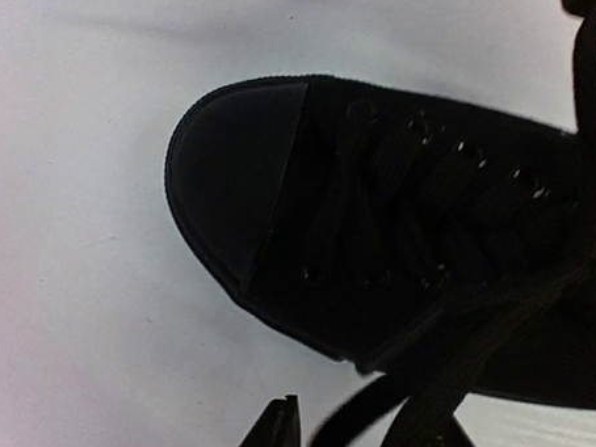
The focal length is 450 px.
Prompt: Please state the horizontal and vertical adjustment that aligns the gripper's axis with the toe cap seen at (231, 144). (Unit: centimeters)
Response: 4.1 cm left, 4.1 cm up.

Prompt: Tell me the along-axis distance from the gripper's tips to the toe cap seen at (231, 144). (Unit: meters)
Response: 0.066 m.

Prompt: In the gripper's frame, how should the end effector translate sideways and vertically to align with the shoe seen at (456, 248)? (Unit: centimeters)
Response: 2.3 cm right, 2.7 cm up.

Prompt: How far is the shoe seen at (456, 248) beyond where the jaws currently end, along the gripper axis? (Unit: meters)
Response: 0.030 m.

